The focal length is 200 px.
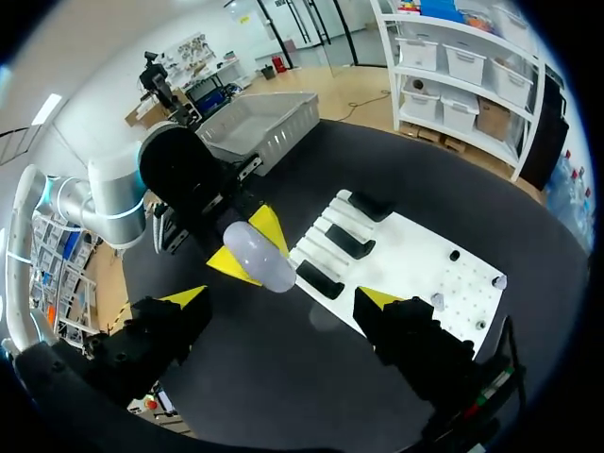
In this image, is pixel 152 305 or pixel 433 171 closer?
pixel 152 305

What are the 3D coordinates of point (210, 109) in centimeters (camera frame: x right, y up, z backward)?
(-139.6, 196.8, -293.3)

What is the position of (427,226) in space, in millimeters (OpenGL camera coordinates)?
(188, -8, -226)

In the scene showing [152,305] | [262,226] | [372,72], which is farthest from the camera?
[372,72]

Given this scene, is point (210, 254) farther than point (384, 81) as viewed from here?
No

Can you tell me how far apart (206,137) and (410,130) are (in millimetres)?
1509

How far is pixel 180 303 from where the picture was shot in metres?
0.07

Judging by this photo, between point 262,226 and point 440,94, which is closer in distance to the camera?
point 262,226

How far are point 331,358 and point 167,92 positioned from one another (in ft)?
8.18

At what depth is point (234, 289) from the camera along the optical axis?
285 millimetres

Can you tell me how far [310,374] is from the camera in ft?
0.61

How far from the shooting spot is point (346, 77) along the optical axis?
7.280ft

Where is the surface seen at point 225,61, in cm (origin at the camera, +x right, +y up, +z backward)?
(-130.2, 318.2, -290.3)

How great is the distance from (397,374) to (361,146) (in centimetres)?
37.5

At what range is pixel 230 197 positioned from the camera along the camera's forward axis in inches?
7.06

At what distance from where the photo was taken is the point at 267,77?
3.25m

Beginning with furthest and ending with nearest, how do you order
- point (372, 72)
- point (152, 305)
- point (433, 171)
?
1. point (372, 72)
2. point (433, 171)
3. point (152, 305)

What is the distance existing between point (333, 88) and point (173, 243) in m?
2.69

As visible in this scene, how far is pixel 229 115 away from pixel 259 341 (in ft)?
2.08

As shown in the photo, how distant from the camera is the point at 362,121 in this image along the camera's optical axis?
1.57m

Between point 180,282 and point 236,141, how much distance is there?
420 millimetres

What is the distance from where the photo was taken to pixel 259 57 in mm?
3253

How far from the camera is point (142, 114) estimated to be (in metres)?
2.18
